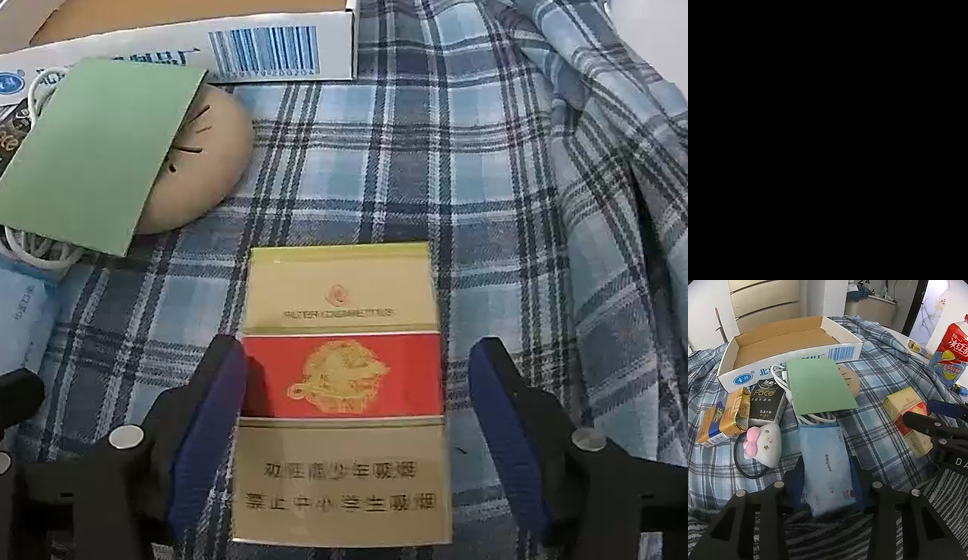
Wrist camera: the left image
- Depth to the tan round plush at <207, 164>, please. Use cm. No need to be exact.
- 17 centimetres
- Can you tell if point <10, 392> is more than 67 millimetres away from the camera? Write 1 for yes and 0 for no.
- 1
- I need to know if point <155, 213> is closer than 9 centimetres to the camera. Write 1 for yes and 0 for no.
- 0
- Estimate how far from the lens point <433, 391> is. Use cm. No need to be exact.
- 12 centimetres
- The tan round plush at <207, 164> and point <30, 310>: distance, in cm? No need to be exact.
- 9 centimetres
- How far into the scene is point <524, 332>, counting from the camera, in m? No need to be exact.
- 0.15 metres
